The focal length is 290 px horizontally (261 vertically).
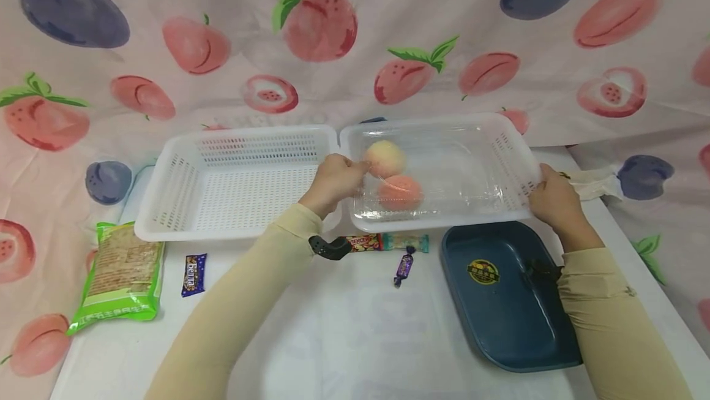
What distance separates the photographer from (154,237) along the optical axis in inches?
19.39

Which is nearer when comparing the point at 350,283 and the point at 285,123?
the point at 350,283

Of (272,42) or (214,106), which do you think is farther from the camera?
(214,106)

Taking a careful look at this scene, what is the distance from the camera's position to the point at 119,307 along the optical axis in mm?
475

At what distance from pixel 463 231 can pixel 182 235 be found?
1.749 ft

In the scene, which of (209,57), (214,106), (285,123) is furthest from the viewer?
(285,123)

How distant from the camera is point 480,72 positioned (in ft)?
1.687

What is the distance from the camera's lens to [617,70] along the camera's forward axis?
0.506m

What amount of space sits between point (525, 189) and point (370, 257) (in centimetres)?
31.6

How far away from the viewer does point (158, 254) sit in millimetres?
538

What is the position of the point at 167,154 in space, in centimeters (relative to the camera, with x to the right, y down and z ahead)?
(-37.3, -10.0, 56.9)

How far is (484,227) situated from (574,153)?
1.055 feet

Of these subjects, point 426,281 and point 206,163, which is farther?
point 206,163

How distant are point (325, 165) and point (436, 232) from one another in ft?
0.916

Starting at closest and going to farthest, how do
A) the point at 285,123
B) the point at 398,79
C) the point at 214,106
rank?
the point at 398,79 → the point at 214,106 → the point at 285,123

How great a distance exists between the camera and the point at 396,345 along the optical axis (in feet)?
1.539

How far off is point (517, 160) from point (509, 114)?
0.387 feet

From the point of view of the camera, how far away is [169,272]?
0.534 metres

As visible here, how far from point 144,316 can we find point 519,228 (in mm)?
688

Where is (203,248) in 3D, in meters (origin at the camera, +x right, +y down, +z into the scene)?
(-0.298, 0.106, 0.566)

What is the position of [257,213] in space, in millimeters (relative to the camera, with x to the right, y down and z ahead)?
(-207, 31, 612)

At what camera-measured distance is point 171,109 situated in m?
0.515

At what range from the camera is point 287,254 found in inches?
14.02
